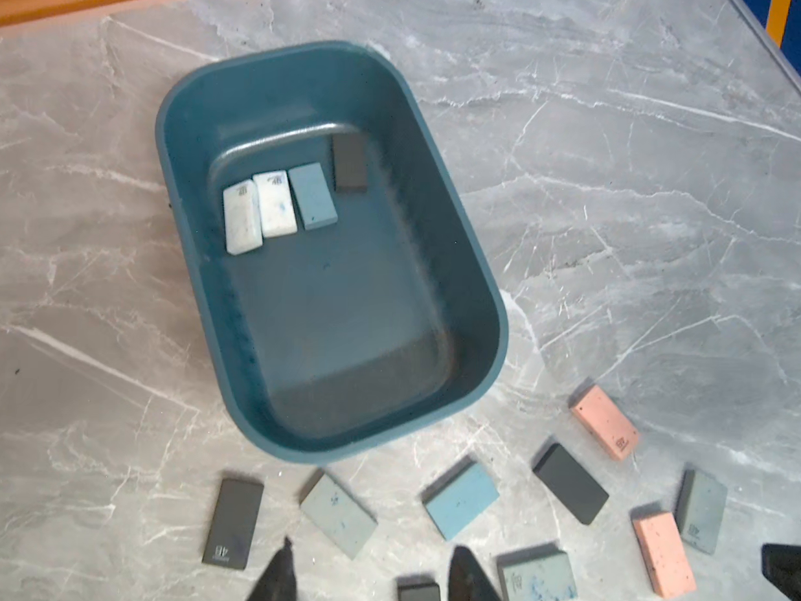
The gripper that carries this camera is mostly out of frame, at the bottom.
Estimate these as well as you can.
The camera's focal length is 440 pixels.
How far left or right of the fingertips is the white eraser seen at [279, 223] (inches)? 2.7 to the left
Left/right offset of the dark grey eraser seen at [236, 514] with respect to the end effector (inches)? 3.3 to the left
For alignment with the light blue eraser seen at [309, 182], how should the TCP move across and up or down in its own frame (inches)? 1.9 to the left / 1.2 up
Along the tool's pointing axis, how far past the tip is the light blue eraser seen at [309, 182] (inches)? 10.6
